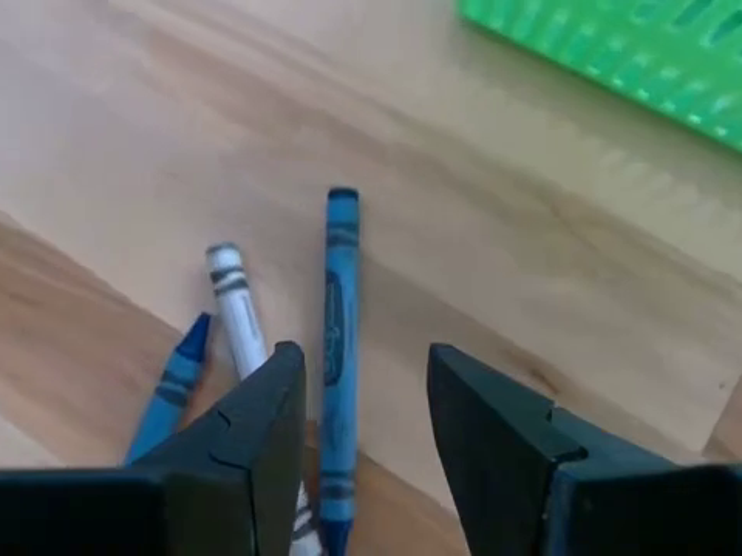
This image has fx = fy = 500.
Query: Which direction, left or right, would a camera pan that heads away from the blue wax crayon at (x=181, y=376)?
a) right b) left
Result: a
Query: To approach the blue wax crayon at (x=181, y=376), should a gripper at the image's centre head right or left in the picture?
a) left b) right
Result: a
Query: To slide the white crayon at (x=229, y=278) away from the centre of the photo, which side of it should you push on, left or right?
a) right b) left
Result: a
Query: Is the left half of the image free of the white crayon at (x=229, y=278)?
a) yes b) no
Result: b
